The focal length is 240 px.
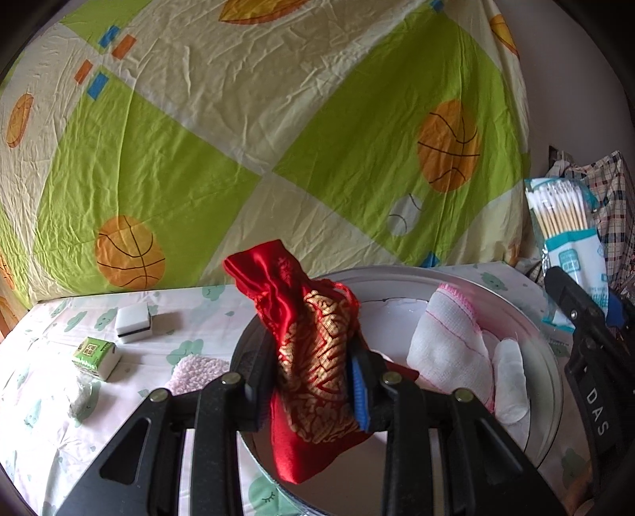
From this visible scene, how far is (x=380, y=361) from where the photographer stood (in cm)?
9.2

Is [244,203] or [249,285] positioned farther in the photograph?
[244,203]

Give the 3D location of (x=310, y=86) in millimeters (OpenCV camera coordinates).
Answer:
(0, -239, 247)

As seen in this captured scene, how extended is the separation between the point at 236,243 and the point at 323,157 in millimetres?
182

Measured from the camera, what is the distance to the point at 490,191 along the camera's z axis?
1.127ft

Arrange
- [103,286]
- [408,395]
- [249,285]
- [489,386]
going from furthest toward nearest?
1. [103,286]
2. [489,386]
3. [249,285]
4. [408,395]

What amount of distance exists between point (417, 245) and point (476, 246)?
0.479 ft

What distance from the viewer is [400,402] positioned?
66mm

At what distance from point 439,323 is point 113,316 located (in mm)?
468

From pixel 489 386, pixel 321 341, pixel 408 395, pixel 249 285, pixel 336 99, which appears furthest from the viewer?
pixel 336 99

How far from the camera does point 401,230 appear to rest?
37.5 centimetres

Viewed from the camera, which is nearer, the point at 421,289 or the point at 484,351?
the point at 484,351

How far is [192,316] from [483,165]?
0.55 m

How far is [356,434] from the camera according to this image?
0.09 metres

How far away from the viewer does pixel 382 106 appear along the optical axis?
284 millimetres

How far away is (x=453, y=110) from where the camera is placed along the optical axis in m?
0.28

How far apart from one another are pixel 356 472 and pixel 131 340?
0.31m

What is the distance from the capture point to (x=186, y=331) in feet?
0.94

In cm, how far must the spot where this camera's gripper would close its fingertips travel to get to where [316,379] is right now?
4.4

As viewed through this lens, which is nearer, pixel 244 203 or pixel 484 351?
pixel 484 351

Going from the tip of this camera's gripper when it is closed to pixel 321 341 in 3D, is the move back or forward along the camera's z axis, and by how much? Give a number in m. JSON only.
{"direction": "back", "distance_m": 0.033}

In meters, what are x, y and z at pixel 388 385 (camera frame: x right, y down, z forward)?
(0.027, 0.040, 0.075)

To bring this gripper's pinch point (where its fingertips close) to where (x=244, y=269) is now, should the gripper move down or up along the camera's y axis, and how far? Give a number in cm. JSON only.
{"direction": "up", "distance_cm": 3.6}

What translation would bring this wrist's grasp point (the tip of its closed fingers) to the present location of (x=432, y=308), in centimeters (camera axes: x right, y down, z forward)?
(10.9, -0.2, 6.6)

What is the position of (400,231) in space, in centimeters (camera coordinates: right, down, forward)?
(14.8, -6.5, 37.6)

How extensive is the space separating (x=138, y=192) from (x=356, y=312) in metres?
0.34

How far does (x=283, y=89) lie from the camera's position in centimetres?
24.6
